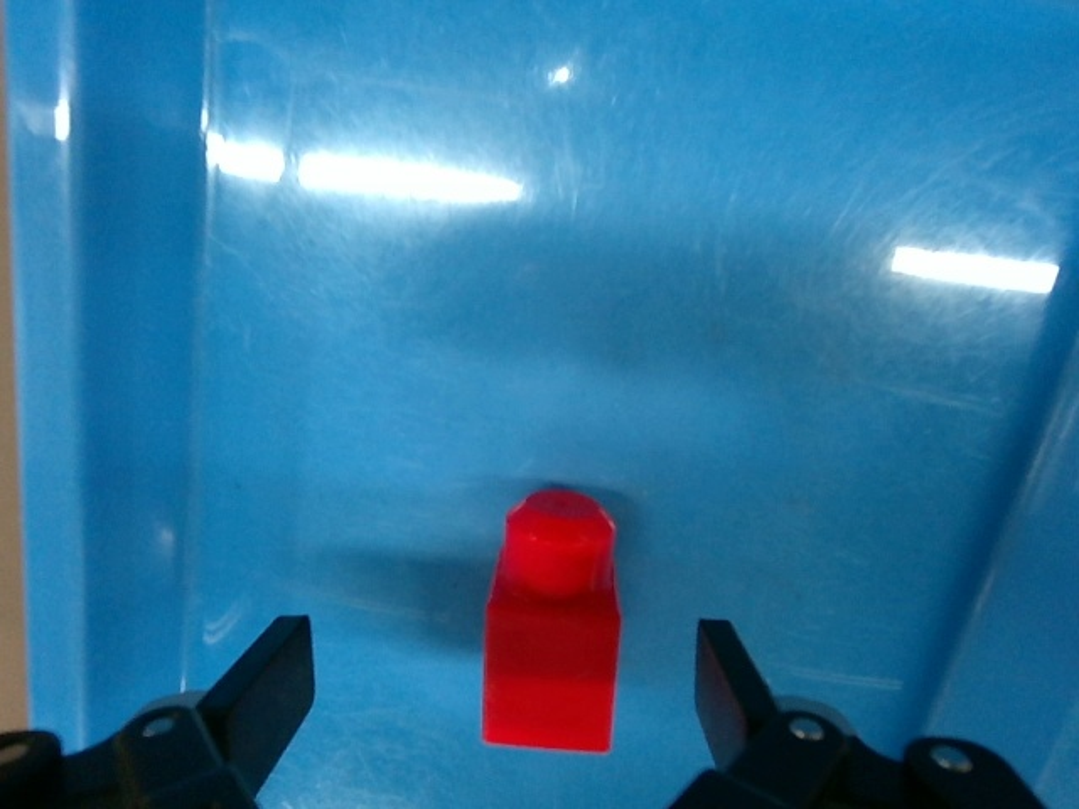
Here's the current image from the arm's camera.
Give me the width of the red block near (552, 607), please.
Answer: 3.1 cm
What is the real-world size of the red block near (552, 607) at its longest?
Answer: 6.3 cm
